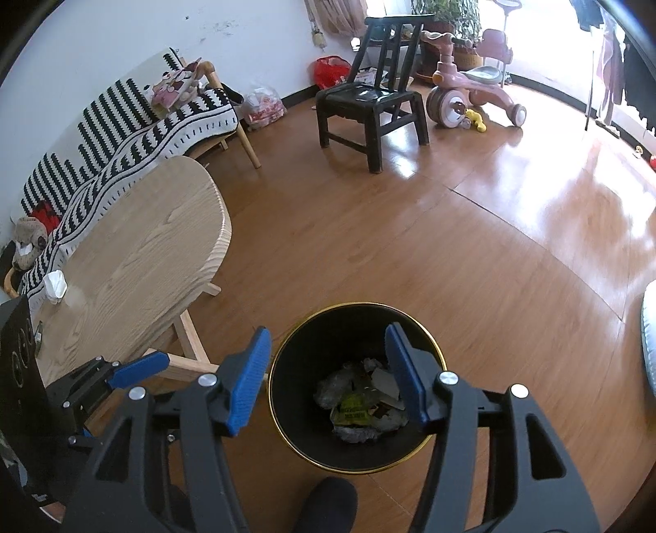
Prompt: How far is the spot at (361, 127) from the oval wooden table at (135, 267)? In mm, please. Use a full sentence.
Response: The distance of the spot at (361, 127) from the oval wooden table at (135, 267) is about 1321 millimetres.

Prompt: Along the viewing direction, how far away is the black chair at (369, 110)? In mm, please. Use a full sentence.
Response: From where the picture was taken, the black chair at (369, 110) is about 766 millimetres away.

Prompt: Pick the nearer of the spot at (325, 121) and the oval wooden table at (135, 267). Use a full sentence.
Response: Out of the spot at (325, 121) and the oval wooden table at (135, 267), closest to the camera is the oval wooden table at (135, 267).

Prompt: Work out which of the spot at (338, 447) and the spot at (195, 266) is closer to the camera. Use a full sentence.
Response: From the camera's viewpoint, the closer of the spot at (338, 447) and the spot at (195, 266) is the spot at (195, 266).

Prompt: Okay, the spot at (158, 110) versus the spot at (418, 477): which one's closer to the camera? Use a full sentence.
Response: For the spot at (158, 110) versus the spot at (418, 477), closer to the camera is the spot at (418, 477).

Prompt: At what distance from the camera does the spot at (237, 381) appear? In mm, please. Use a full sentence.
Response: From where the picture was taken, the spot at (237, 381) is about 78 millimetres away.

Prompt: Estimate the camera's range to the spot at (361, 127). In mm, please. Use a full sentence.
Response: The z-distance from the camera to the spot at (361, 127) is 1233 millimetres.

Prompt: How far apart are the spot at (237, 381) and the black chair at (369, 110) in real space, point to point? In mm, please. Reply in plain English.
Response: Straight-line distance, the spot at (237, 381) to the black chair at (369, 110): 934 millimetres.

